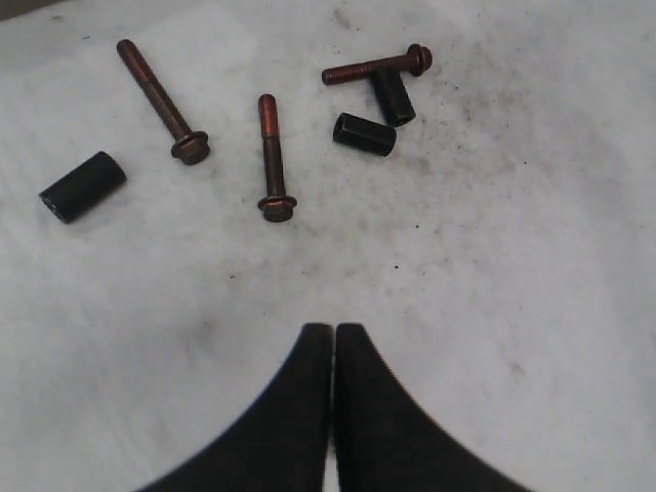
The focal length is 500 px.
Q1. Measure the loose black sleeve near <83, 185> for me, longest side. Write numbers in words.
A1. three centimetres

